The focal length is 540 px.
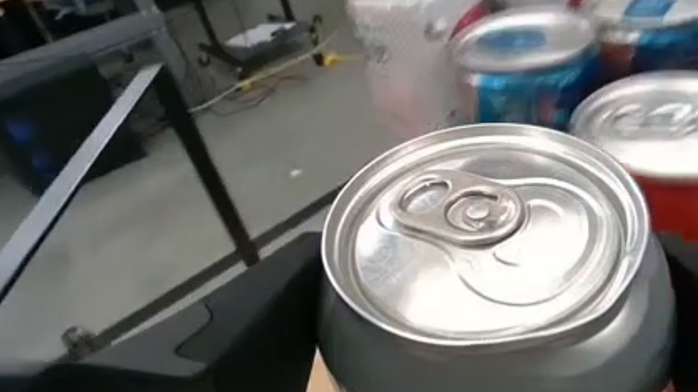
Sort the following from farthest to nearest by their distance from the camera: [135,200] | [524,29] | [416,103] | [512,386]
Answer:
[135,200] → [416,103] → [524,29] → [512,386]

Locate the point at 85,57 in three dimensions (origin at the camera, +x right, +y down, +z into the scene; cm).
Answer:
(-121.3, -65.2, 264.5)

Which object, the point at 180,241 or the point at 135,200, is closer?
the point at 180,241

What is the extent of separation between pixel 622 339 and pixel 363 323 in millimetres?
39

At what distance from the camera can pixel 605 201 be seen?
0.09 meters

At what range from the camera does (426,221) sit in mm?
92

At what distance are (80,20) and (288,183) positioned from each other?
6.101 ft

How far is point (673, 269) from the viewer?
8.4 centimetres

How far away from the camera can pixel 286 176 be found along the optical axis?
217.2 centimetres

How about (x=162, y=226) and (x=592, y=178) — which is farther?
(x=162, y=226)

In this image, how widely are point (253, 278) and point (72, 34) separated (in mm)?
3526

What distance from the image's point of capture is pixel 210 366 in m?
0.07

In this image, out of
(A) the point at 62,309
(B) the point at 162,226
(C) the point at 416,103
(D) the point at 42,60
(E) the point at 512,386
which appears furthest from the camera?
(D) the point at 42,60

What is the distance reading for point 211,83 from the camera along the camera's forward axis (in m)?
3.19

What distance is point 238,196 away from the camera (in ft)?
7.02

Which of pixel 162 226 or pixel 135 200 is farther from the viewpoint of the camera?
pixel 135 200

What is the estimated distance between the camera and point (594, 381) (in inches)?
2.99

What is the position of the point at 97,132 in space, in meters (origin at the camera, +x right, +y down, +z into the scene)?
(-0.092, -0.024, 0.211)

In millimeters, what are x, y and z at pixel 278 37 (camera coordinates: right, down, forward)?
(-410, -949, 3240)

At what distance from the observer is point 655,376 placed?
78mm

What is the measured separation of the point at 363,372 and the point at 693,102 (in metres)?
0.13

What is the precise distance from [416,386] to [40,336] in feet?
6.50

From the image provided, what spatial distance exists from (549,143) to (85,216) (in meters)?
2.50
